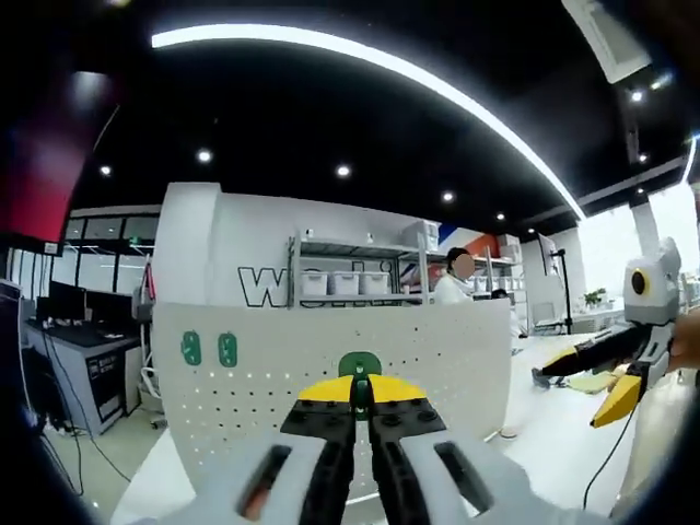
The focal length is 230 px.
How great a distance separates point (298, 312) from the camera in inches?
11.53

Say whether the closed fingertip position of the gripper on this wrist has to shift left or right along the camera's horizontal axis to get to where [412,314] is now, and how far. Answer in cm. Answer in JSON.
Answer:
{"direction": "right", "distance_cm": 9.4}

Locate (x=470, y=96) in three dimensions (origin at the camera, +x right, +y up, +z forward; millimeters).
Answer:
(874, 1301, 1239)

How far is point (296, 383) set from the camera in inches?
10.77

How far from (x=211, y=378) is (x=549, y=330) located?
7.399 feet

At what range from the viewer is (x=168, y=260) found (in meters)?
1.875

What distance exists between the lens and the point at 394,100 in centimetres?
186.7

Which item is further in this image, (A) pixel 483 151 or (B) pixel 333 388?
(A) pixel 483 151

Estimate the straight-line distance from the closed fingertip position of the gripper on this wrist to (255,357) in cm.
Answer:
19.6

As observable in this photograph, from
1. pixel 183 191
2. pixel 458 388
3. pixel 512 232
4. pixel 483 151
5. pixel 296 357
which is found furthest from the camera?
pixel 512 232

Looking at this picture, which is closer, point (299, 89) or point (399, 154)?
point (299, 89)

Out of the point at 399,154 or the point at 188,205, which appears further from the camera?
the point at 399,154

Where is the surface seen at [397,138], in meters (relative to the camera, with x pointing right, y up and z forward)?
(0.488, 1.520, 2.388)

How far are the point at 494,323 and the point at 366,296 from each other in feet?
6.362

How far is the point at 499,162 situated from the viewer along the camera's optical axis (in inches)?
103.11

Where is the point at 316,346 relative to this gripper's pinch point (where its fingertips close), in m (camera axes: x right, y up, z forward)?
(-0.050, -0.054, 0.170)

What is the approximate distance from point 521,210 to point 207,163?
5576 mm

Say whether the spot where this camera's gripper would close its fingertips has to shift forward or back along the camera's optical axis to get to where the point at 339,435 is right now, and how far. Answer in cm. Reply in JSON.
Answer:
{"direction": "back", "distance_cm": 6.7}

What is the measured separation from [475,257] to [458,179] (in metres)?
1.243

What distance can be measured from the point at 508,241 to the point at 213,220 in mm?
5349

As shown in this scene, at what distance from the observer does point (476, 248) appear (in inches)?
162.27

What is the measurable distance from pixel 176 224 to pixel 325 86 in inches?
83.63

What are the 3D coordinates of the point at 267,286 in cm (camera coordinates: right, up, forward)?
(-103.2, -21.4, 255.0)

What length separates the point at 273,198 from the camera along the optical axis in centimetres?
277.3

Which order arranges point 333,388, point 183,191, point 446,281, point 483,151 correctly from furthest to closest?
point 483,151
point 183,191
point 446,281
point 333,388

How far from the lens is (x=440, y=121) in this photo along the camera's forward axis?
2095 millimetres

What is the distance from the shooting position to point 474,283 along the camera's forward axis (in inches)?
124.66
